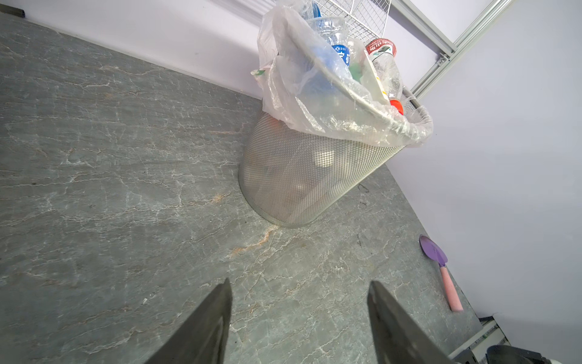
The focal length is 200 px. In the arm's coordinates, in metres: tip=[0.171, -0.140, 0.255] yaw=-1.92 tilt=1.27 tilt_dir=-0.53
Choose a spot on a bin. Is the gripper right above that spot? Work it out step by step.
Bin: pixel (308, 176)
Spot straight below the gripper: (192, 354)
Offset right in the picture ~ 0.082 m
Offset up in the picture ~ 0.188 m
Picture right, in the arm's axes = (cos(yaw), sin(yaw)) = (cos(-1.92), sin(-1.92)) = (-0.342, -0.940)
Picture up, in the arm's axes = (-sin(yaw), cos(yaw)) = (0.940, -0.342)
Move = offset right * picture right + offset up * picture up = 0.082 * (-0.342, -0.940) + 0.188 * (0.940, -0.342) = (0.149, -0.141) m
New position = tip + move = (0.171, -0.140) + (0.149, -0.141) = (0.320, -0.281) m
Length of the move = sqrt(0.149**2 + (-0.141)**2) = 0.205 m
Lined up (within 0.02 m)? 0.205 >= 0.02, so no
